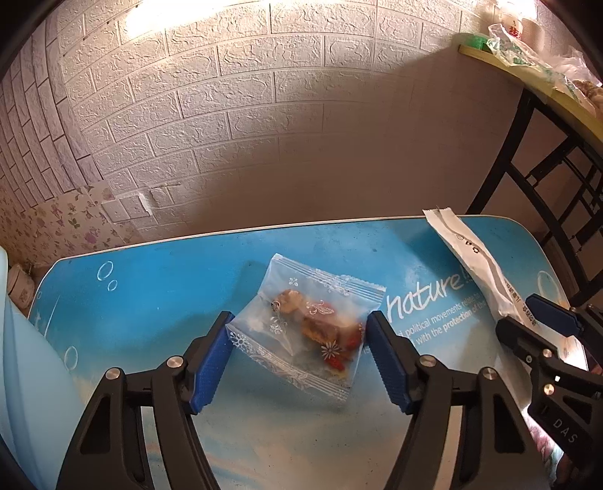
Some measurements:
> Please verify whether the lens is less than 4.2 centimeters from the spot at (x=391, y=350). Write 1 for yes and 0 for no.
0
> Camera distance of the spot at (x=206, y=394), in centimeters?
Roughly 6.7 centimeters.
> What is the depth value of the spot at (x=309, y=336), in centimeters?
I'd estimate 10.4 centimeters.
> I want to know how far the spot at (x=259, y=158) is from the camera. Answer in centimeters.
49.7 centimeters or so.
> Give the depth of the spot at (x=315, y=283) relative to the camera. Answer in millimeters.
Roughly 122 millimeters.
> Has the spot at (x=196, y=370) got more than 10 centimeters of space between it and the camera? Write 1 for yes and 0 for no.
0
